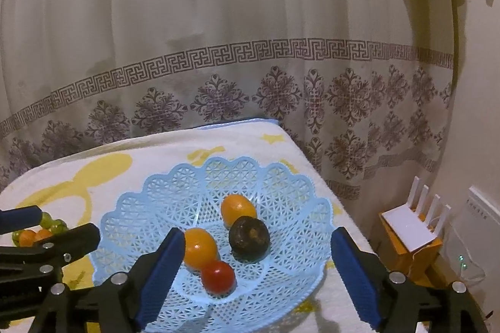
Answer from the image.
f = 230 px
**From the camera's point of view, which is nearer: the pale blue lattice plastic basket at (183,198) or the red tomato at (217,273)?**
the red tomato

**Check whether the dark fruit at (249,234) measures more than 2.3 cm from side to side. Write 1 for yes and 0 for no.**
1

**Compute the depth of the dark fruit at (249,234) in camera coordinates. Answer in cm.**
~20.8 cm

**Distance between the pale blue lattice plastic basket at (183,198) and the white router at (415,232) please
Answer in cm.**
~86.3 cm

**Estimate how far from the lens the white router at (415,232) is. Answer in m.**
~0.727 m

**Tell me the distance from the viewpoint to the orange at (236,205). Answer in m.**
~0.236 m

